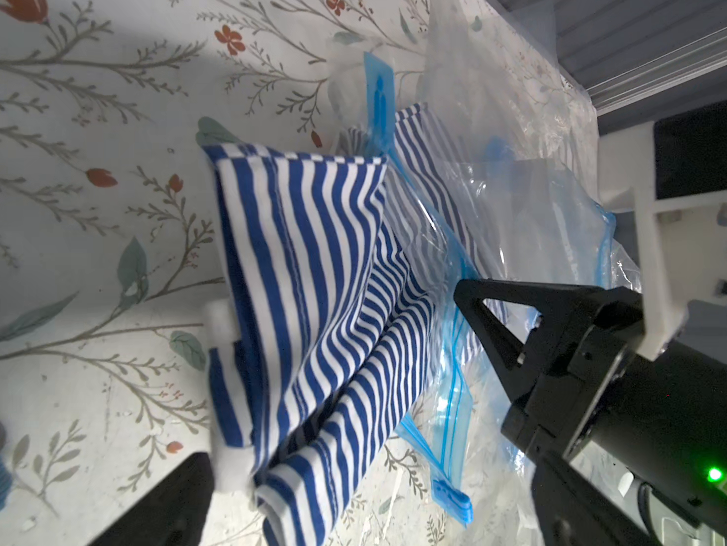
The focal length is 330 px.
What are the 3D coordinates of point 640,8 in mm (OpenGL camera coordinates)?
(367, 327, -439)

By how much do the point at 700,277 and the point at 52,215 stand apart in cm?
24.8

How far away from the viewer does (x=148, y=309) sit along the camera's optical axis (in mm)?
149

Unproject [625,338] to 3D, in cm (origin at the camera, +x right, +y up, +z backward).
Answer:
(10.3, -2.4, -12.8)

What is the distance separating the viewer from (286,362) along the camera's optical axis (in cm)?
10.7

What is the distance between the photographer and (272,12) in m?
0.20

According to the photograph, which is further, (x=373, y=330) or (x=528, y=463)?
(x=528, y=463)

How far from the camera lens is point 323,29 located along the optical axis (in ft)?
0.73

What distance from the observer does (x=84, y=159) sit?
14.0 cm

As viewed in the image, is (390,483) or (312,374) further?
(390,483)

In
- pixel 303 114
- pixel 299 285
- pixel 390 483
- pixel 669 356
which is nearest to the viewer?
pixel 299 285

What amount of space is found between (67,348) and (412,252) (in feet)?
0.58

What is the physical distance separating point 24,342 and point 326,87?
196 mm

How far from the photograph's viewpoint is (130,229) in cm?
14.7

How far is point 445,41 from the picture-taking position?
0.31 m

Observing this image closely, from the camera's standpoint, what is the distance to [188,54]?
168 mm

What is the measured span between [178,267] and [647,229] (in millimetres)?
197

